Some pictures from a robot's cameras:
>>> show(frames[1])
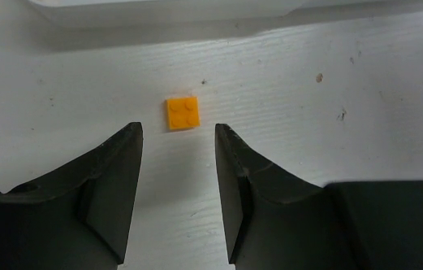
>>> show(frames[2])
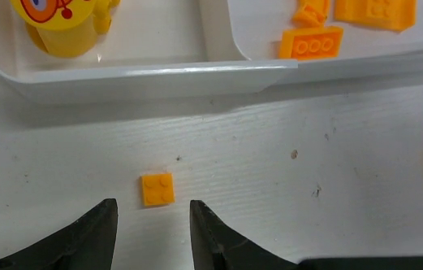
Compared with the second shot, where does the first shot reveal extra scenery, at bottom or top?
bottom
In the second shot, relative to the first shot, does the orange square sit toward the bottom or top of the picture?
bottom
